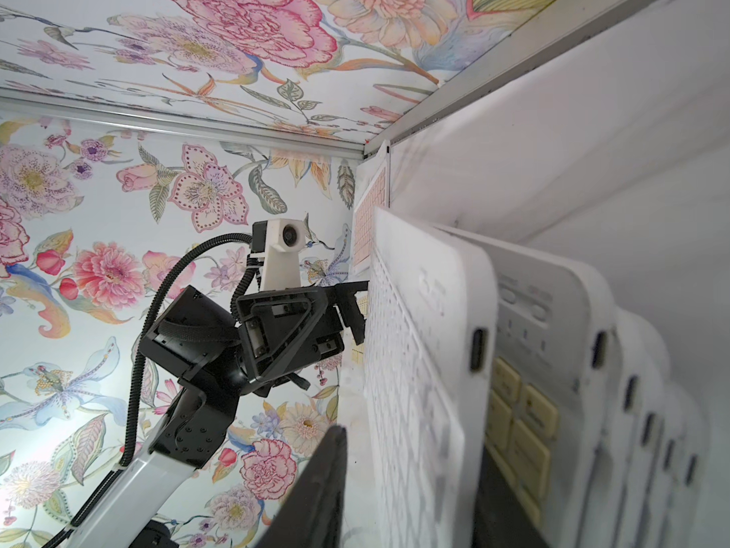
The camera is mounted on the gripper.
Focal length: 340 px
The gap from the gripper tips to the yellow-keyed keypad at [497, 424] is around 3.1 cm.
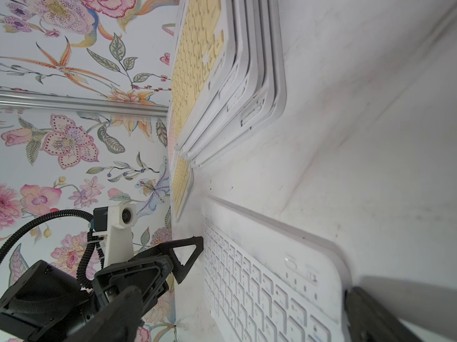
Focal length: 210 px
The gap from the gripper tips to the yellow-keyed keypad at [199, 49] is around 18.7 cm.
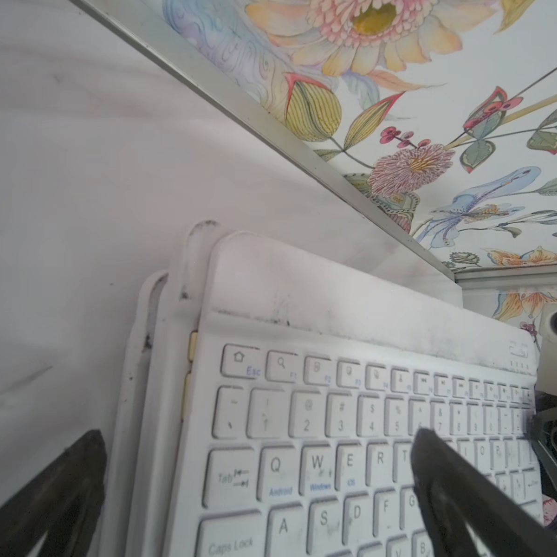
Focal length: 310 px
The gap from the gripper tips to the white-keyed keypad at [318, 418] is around 3.7 cm.
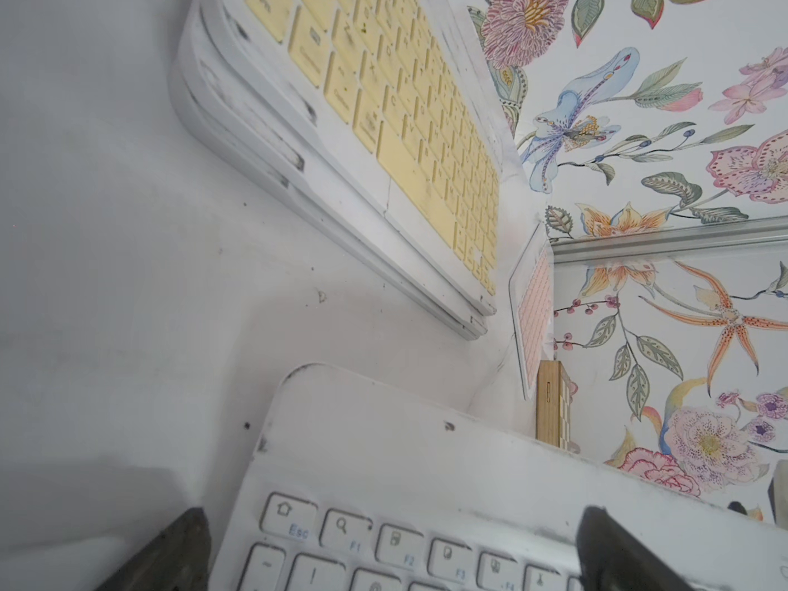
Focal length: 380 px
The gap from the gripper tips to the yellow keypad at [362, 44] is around 15.9 cm.
